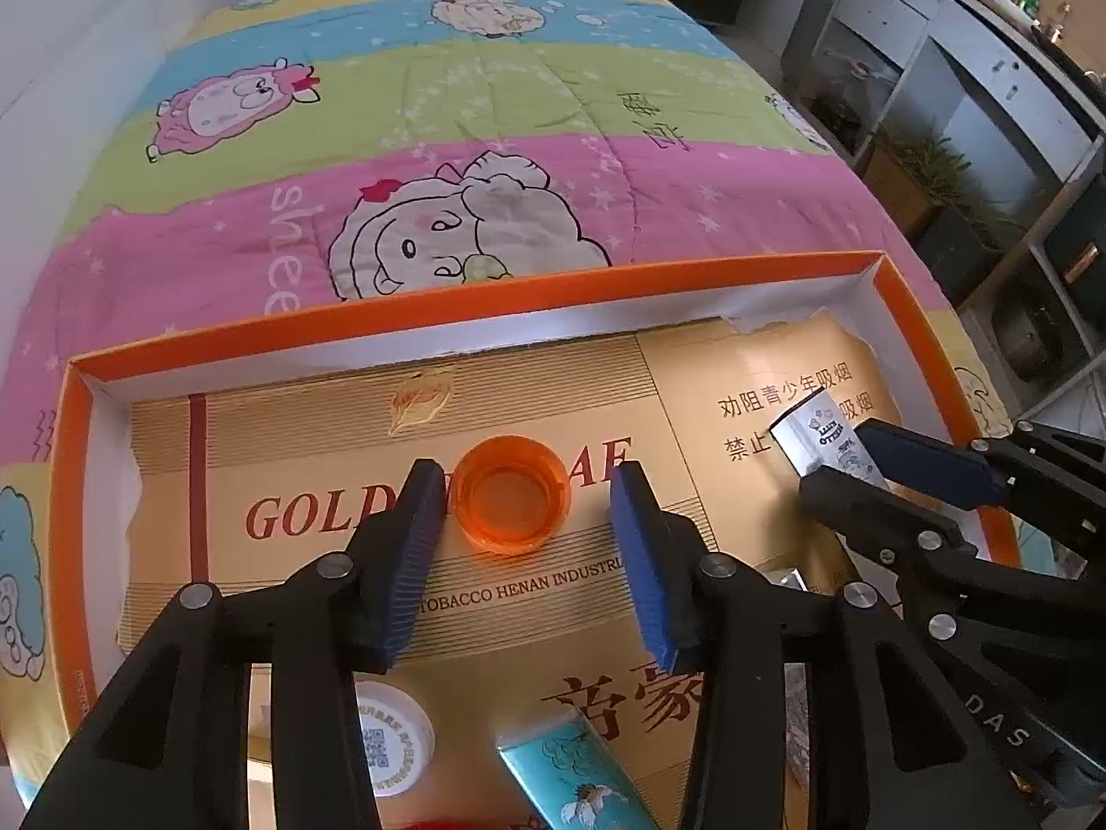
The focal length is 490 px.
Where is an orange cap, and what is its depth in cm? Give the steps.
Position in the image: (512, 505)
Opposite edges: (461, 532), (557, 456)
Apparent size = √((557 - 461)² + (532 - 456)²) = 122 px
Actual size ≈ 3.2 cm
Distance = focal length × actual size / apparent size = 490 × 3.2 / 122 = 12.9 cm
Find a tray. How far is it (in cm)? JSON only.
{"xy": [461, 312], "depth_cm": 13.2}
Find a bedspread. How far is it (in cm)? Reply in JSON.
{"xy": [500, 124], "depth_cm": 22.3}
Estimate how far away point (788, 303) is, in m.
0.169
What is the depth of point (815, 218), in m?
0.219
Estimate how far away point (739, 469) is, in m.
0.138
